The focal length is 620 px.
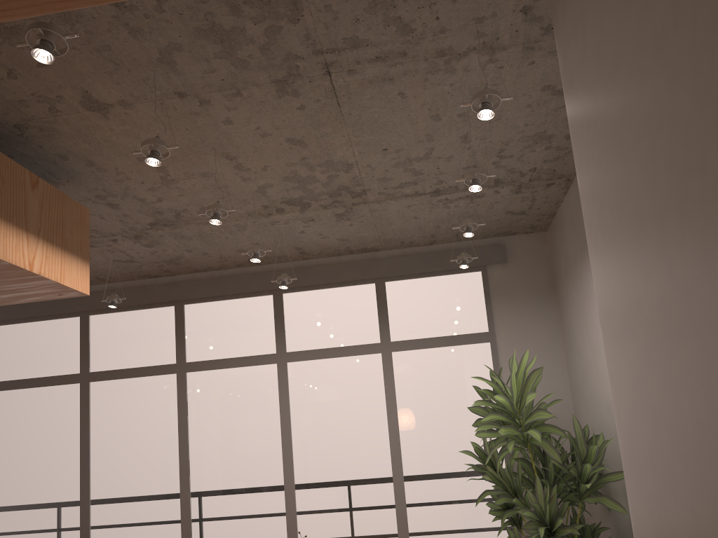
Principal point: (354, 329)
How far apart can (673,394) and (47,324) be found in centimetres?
639

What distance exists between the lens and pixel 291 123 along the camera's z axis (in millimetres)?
3555

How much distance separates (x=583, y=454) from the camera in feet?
12.7

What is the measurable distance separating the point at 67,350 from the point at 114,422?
92 centimetres

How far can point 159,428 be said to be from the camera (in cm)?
605

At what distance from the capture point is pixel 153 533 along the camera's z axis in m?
5.88

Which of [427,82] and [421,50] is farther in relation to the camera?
[427,82]

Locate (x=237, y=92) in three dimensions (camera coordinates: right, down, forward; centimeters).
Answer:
(-61, -123, 321)

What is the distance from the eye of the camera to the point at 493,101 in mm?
3501

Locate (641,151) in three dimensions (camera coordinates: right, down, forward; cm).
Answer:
(62, -39, 135)

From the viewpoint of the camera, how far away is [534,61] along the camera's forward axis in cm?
315

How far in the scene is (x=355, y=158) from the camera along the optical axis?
406 centimetres

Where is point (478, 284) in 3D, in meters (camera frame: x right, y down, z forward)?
(1.18, -0.42, 5.87)

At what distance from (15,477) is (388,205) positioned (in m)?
4.58

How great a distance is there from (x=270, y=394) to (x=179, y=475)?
3.80 feet

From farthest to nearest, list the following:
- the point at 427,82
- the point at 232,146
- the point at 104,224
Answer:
1. the point at 104,224
2. the point at 232,146
3. the point at 427,82

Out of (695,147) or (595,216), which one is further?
(595,216)

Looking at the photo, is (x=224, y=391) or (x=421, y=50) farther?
(x=224, y=391)

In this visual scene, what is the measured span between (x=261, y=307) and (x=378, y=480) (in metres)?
2.02

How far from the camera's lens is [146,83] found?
306cm

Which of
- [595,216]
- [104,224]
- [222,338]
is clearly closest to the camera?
[595,216]

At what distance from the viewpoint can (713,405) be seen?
113cm

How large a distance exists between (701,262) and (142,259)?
531 cm
